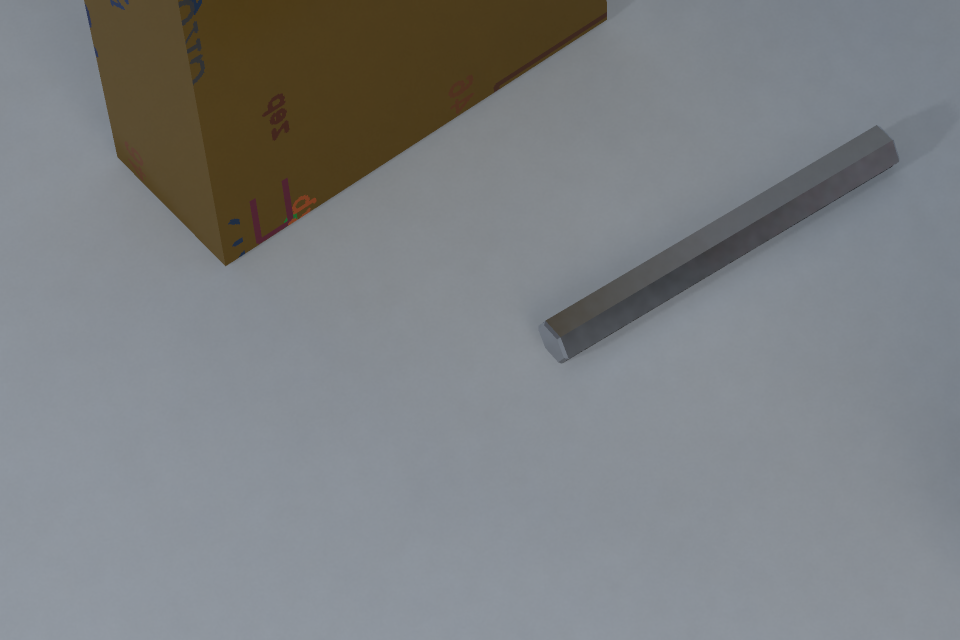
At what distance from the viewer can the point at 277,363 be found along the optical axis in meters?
0.617

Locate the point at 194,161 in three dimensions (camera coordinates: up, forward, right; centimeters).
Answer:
(2.9, 61.1, -5.3)

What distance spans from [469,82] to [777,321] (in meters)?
0.079

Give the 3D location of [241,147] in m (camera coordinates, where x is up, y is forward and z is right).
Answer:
(0.032, 0.610, -0.044)

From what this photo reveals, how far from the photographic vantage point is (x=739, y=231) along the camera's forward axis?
0.620 metres

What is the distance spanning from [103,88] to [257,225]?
40 millimetres

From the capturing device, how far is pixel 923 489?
1.947 feet

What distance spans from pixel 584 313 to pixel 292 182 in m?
0.063

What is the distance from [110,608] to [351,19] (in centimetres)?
11.6

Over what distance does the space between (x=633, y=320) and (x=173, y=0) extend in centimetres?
10.8

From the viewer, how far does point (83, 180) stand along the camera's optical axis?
25.45 inches

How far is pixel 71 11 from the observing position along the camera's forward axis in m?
0.673

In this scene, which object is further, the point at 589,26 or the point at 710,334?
the point at 589,26

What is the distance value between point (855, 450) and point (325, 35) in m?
0.123

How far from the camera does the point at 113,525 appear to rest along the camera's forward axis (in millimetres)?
597

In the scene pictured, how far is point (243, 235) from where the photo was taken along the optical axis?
628 millimetres

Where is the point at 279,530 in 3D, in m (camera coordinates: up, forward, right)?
(-0.038, 0.595, -0.036)

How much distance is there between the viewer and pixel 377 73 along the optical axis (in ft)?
2.046

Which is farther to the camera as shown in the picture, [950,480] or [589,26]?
[589,26]

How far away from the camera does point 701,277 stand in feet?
2.030
